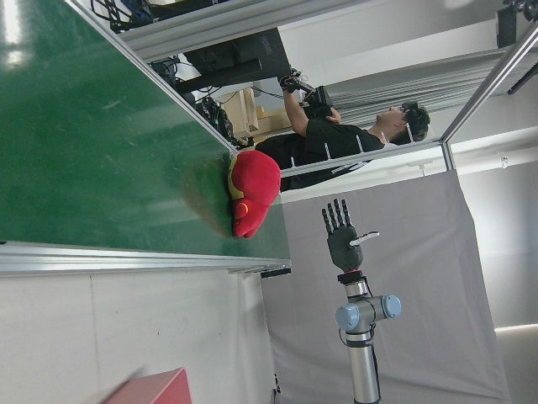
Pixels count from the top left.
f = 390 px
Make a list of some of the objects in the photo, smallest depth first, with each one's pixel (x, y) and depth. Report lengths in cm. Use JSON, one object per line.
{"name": "red plush toy", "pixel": [254, 178], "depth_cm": 84.2}
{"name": "black monitor", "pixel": [260, 55], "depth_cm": 130.8}

